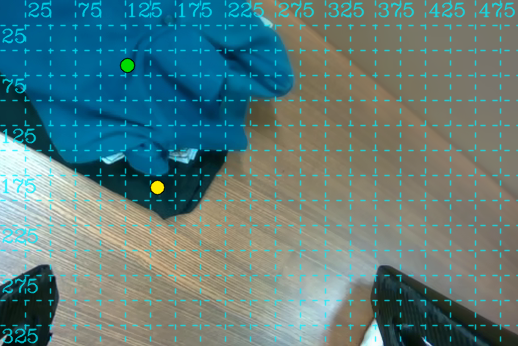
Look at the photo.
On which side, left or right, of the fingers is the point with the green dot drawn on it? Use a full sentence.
The point with the green dot drawn on it lies to the gripper's left.
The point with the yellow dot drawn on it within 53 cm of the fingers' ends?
yes
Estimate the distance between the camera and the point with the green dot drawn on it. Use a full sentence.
The point with the green dot drawn on it lies at roughly 25.2 cm from the camera.
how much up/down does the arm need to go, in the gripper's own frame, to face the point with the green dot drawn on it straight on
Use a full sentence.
In the wrist view, the vertical jog that puts the tool tip in line with the point with the green dot drawn on it is 3.1 cm up.
